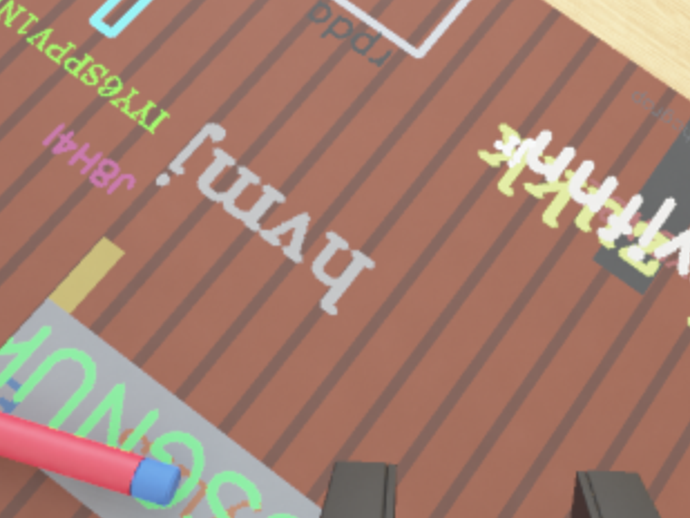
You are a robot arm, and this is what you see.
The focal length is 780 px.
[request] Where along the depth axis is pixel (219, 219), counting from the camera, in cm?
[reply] 28.5 centimeters
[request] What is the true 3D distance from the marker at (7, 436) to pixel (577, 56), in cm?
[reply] 24.5 centimeters
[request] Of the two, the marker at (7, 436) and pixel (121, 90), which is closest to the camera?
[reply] the marker at (7, 436)
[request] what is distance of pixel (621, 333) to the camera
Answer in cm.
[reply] 27.6 centimeters
